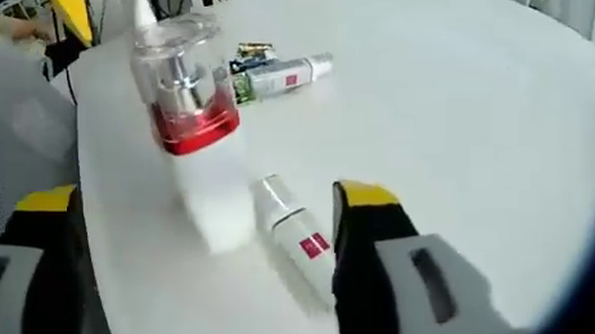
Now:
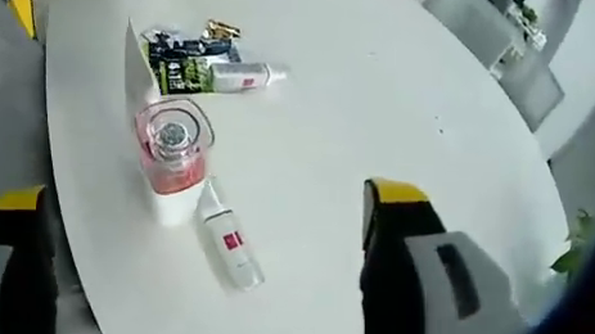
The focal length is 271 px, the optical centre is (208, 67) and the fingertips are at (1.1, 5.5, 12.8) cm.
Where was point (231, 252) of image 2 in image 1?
[313, 261]
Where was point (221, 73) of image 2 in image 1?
[259, 76]
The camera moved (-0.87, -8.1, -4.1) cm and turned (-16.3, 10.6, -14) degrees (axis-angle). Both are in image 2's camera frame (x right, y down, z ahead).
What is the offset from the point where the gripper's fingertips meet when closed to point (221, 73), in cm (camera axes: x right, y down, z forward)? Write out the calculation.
Same point in image 1: (259, 76)
Lens distortion: small
Without the rotation = (259, 76) rotated by (16.3, -10.6, 14) degrees = (215, 5)
Parallax in y = 5 - 73 = -68 px
Pixels from centre = 5 - 67 = -62 px
Depth = (focal length · move down - pixels from centre · move ahead) / parallax = (271 · (-8.1) - (-62) · (-4.1)) / (-68) = (-2195.1 - 254.2) / (-68) = -2449.3 / (-68) = 36.0 cm
Right of the camera = (x - centre x) · depth / focal length = (221 - 208) · 36.0 / 271 = 1.7 cm
Down from the camera = (y - centre y) · depth / focal length = (73 - 67) · 36.0 / 271 = 0.8 cm
From the fingertips = (right, down, depth) - fingertips = (1.7, 0.8, 36.0) - (1.1, 5.5, 12.8) = (0.6, -4.7, 23.2) cm
If I closed now, would that point be between the fingertips? no
